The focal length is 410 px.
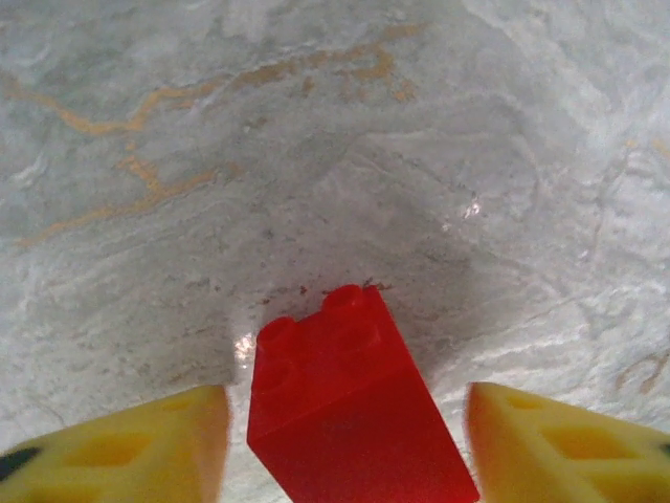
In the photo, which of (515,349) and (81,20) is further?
(515,349)

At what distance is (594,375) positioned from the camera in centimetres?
11.6

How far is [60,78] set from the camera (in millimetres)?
74

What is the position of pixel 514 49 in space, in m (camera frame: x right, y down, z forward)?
(0.035, -0.041, 0.083)

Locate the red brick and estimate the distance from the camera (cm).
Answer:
(351, 409), 6.8 cm

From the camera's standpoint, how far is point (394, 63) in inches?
3.17

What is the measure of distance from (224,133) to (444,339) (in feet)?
0.233

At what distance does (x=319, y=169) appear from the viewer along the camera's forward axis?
86 millimetres

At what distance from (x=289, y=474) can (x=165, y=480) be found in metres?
0.020

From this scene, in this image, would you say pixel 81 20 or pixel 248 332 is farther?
pixel 248 332

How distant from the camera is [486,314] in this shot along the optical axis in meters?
0.104

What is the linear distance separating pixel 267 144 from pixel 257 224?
0.67 inches

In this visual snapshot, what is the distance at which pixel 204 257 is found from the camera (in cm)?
8.9

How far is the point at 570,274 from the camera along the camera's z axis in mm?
103

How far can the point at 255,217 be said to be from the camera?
8.8cm

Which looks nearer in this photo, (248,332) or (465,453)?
(248,332)

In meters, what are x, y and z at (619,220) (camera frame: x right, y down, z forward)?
(0.068, -0.008, 0.099)

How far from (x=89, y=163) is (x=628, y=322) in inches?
5.36
